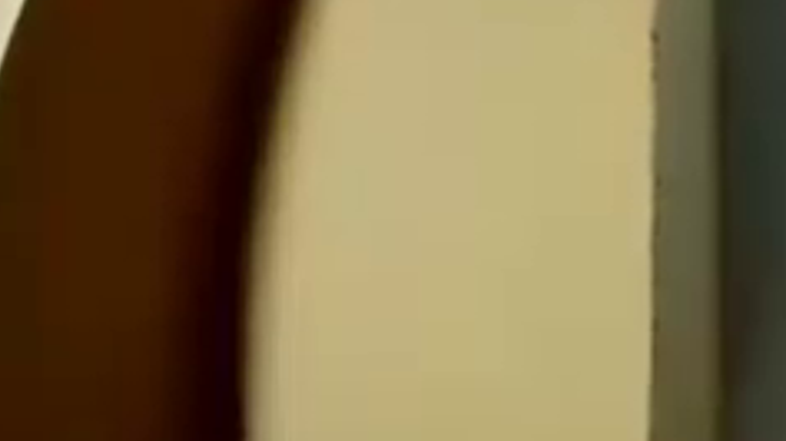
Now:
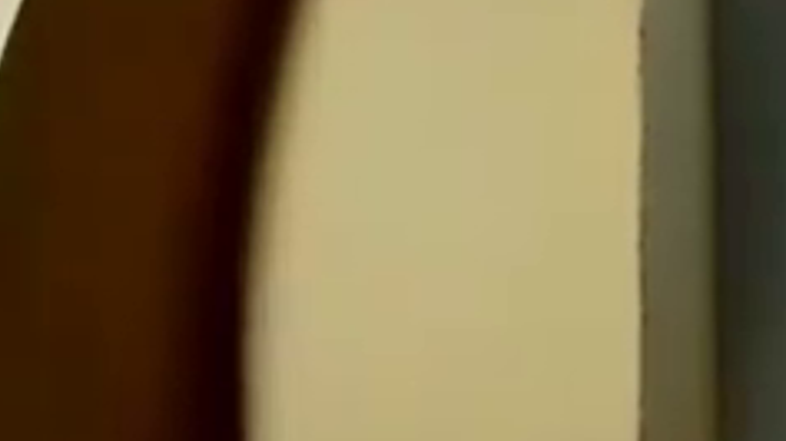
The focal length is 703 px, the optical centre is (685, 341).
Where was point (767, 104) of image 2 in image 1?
[773, 108]
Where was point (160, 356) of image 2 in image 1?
[162, 352]
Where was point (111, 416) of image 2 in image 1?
[112, 411]
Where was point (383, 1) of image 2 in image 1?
[389, 1]
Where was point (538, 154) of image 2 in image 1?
[544, 155]
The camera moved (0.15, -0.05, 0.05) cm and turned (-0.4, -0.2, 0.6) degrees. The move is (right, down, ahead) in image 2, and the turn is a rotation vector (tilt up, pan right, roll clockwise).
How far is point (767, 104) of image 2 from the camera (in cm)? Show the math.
Match in image 1: (773, 108)
Lens distortion: too large to triangulate
Depth ≈ 15.6 cm
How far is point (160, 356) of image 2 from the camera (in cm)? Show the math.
Match in image 1: (162, 352)
Lens distortion: too large to triangulate
Depth ≈ 15.2 cm
